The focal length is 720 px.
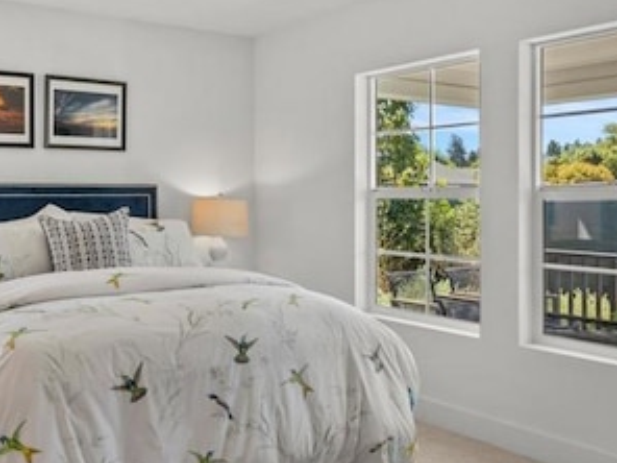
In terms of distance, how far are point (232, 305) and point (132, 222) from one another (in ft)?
4.60

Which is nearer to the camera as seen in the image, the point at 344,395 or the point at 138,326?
the point at 138,326

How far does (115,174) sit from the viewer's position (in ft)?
15.0

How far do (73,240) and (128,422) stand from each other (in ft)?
4.62

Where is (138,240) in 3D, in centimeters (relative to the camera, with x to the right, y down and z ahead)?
(-93, 5, 384)

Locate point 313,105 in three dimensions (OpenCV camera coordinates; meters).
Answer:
(0.02, -0.83, 4.80)

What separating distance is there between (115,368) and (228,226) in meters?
2.43

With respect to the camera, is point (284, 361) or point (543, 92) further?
point (543, 92)

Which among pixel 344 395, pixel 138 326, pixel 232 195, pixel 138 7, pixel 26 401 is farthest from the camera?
pixel 232 195

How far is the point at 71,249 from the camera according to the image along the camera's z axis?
11.5ft

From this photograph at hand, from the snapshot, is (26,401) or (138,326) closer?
(26,401)

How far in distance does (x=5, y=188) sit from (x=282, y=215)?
6.28 feet

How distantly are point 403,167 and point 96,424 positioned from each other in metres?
2.70

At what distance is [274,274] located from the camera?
16.8ft

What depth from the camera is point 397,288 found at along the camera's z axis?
450cm

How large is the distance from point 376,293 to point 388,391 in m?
1.47

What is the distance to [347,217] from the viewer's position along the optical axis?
459 cm

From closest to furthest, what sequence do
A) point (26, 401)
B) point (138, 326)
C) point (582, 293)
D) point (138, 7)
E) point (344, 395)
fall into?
point (26, 401) → point (138, 326) → point (344, 395) → point (582, 293) → point (138, 7)

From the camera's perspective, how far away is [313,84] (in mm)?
4791

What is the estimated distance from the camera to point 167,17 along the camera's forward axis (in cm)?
462

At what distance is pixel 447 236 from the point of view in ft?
13.9

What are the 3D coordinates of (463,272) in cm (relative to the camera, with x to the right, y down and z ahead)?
(82, 22, 413)

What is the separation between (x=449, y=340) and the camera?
4.08m
